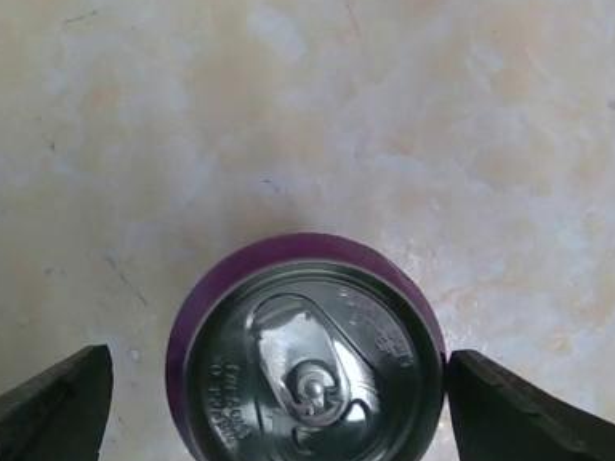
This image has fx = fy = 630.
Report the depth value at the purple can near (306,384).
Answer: 126 millimeters.
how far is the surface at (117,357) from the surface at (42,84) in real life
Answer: 107 millimeters.
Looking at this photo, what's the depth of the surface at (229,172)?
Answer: 241 millimeters.
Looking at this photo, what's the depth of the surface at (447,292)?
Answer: 246 millimeters.
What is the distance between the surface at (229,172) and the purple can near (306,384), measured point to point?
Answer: 130 millimeters.
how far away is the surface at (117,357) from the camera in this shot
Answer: 236 millimeters.
